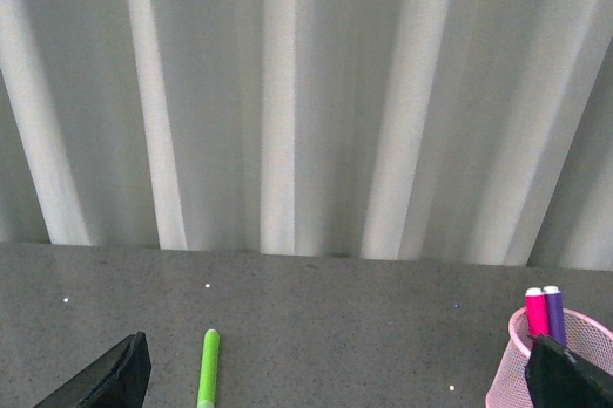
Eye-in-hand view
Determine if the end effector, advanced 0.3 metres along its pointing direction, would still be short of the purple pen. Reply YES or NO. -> NO
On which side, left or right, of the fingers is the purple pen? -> Right
